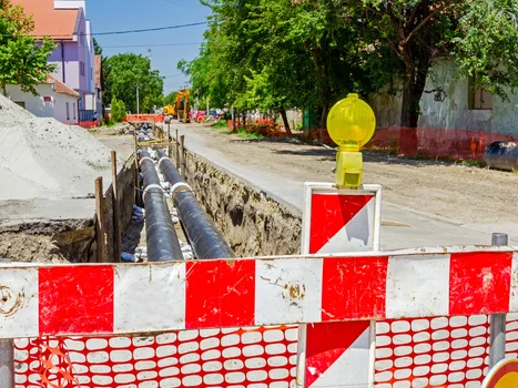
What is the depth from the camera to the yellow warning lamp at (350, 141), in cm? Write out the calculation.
Edges: (352, 92), (352, 188)
Physical size across the view ≈ 35.0 cm
Apparent size = 188 - 92 = 96 px
Focal length ≈ 580 px
Distance = focal length × physical size / apparent size = 580 × 35.0 / 96 = 211.5 cm
